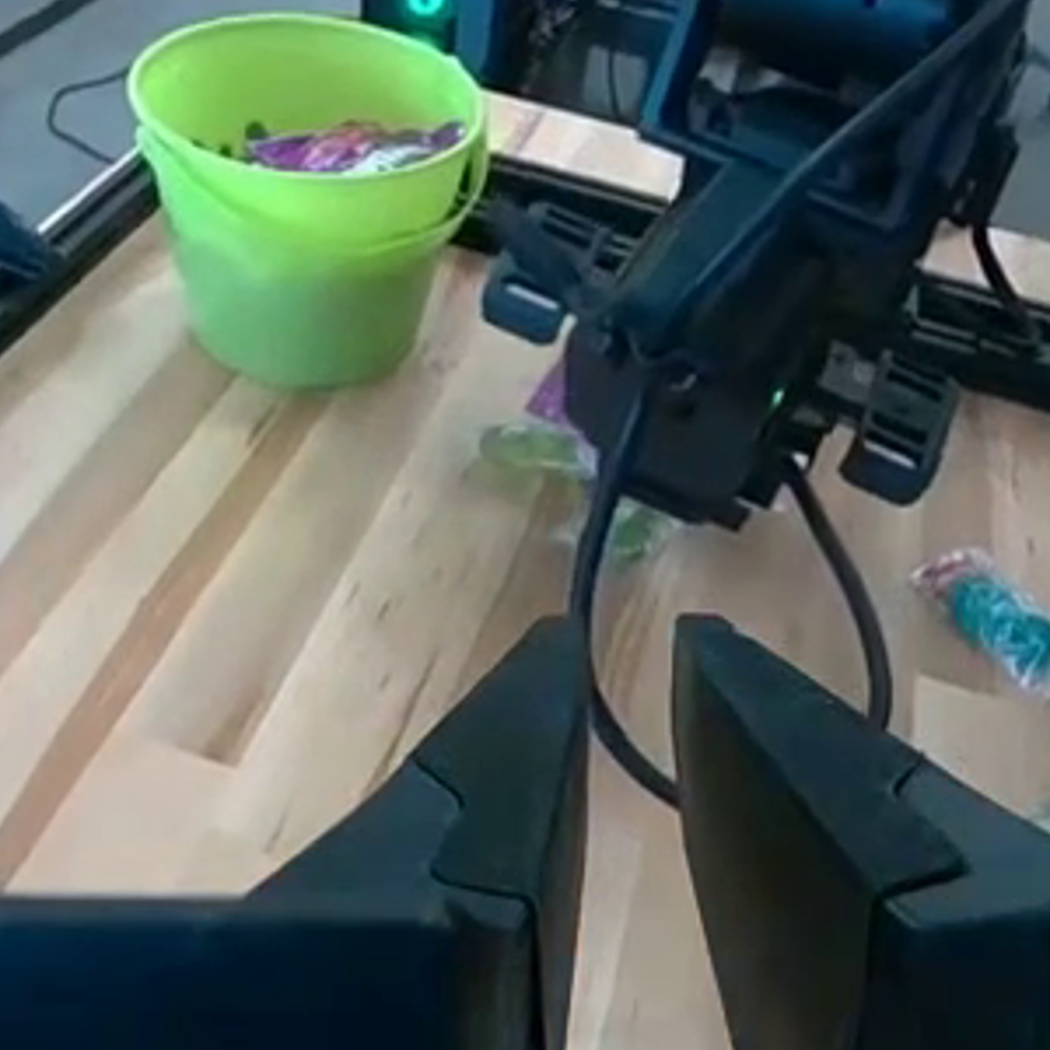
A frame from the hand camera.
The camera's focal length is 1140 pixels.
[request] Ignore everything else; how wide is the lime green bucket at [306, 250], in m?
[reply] 0.121 m, roughly.
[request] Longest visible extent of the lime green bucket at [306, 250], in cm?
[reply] It's about 17.6 cm long.
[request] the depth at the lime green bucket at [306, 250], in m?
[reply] Roughly 0.445 m.
